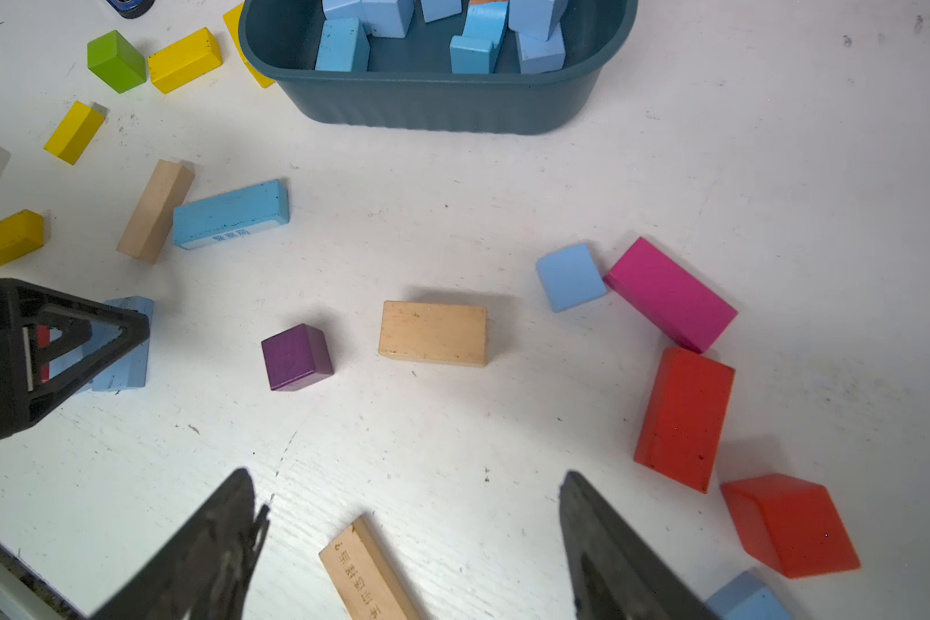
Estimate the left/right move needed to align the gripper with the bin at (439, 105). Reply in plain English.
=> The lateral shift required before the jaws line up with the bin at (439, 105) is 0.02 m to the right.
Tell me the distance from the viewpoint to the bin at (439, 105). Reply in plain English.
=> The distance between the lens and the bin at (439, 105) is 0.24 m.
